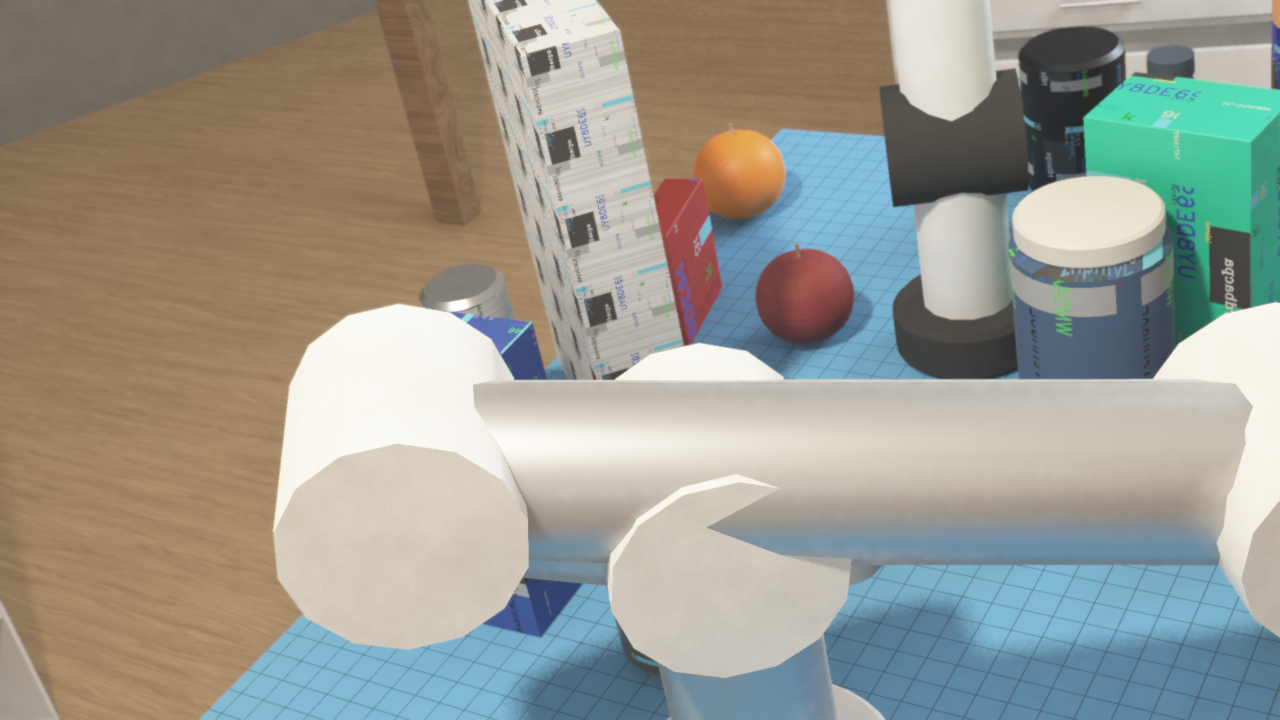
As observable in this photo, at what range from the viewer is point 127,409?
2.907 metres

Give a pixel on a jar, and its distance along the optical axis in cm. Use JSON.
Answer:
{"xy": [1092, 281], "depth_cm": 92.2}

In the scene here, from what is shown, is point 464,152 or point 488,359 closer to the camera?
point 488,359

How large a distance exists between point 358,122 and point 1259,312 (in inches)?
127.82

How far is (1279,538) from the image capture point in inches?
24.91

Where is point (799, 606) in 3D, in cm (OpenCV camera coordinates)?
(6.3, 9.8, 68.2)

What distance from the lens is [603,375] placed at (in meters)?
0.993

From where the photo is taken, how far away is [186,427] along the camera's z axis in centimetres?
282.1

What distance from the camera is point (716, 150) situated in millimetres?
1296

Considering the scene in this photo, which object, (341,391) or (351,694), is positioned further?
(351,694)

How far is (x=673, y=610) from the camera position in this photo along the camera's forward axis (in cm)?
67.5

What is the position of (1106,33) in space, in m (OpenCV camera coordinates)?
(0.333, -0.233, 1.227)

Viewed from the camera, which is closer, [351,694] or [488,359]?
[488,359]

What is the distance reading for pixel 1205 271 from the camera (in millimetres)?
980

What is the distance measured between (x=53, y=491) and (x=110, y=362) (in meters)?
0.388

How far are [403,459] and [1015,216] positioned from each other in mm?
459

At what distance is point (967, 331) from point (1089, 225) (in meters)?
0.156

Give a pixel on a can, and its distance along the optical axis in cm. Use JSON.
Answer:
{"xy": [1065, 96], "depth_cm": 120.5}

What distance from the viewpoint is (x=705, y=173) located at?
4.255 ft
